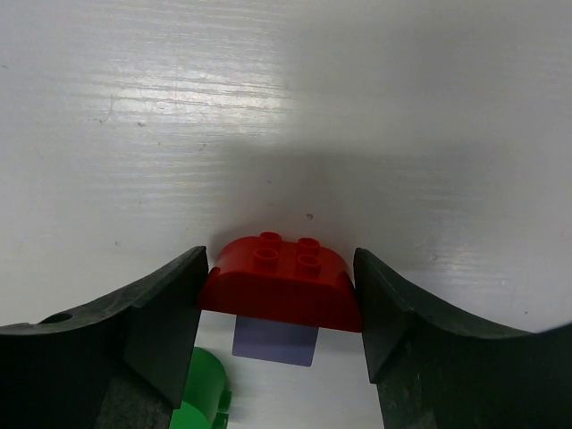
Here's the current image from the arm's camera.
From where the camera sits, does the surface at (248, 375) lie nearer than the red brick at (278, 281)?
No.

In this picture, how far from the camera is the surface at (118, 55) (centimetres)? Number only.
13.2

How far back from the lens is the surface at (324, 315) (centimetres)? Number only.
12.6

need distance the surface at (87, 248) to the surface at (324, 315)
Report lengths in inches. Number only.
4.4

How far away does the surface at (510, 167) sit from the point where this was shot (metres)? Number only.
0.139

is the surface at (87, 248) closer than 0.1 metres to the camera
No.

